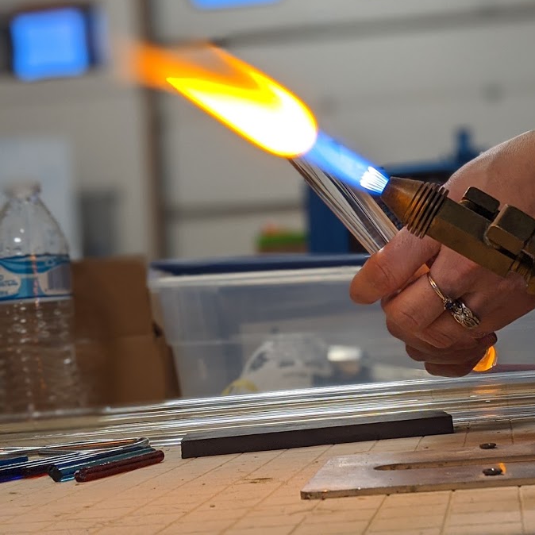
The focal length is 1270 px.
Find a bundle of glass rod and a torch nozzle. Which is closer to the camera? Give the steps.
Bundle of glass rod: at (350, 206), depth ≈ 73.0 cm
Torch nozzle: at (413, 202), depth ≈ 62.7 cm
Comparison: 62.7 < 73.0
Answer: torch nozzle
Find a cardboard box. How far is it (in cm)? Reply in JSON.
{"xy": [121, 333], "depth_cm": 103.2}
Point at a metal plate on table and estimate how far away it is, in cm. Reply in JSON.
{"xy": [523, 464], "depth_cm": 62.6}
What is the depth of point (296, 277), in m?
1.050
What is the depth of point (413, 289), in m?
0.742
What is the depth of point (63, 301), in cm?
102.6
